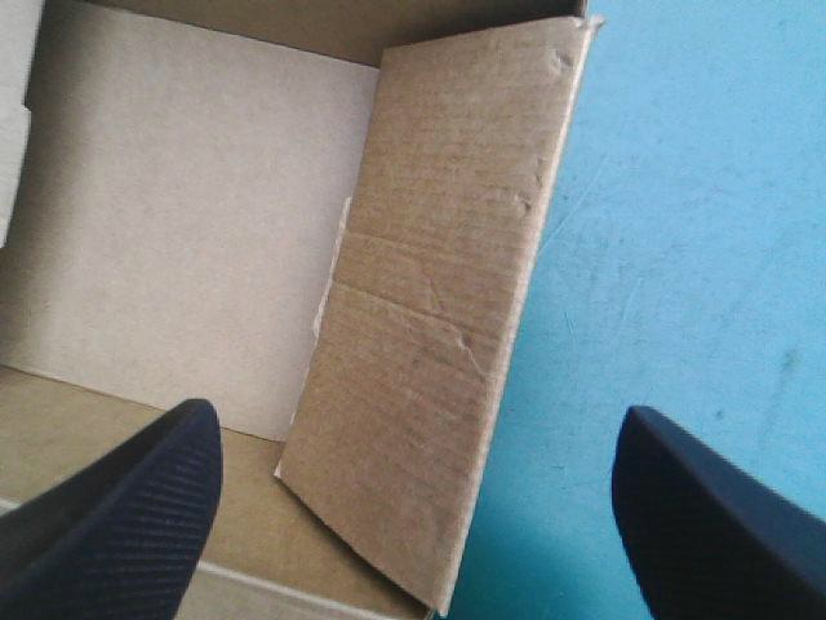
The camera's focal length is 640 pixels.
The axial distance from the jaws to the box located at (x=182, y=225) is 7 inches.
The lateral shift required before the jaws line up with the box located at (x=182, y=225) is 4 inches to the left.
